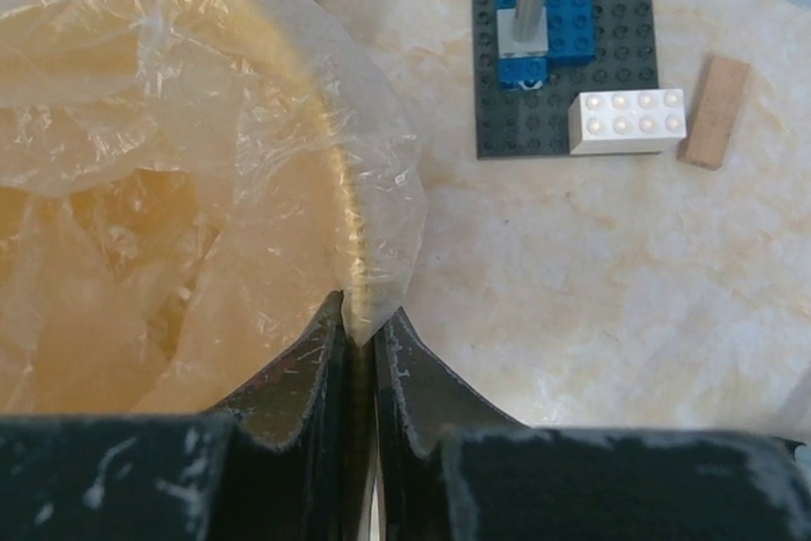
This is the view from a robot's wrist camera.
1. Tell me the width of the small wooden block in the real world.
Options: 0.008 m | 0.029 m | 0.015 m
0.029 m
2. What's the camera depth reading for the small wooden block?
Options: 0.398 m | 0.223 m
0.398 m
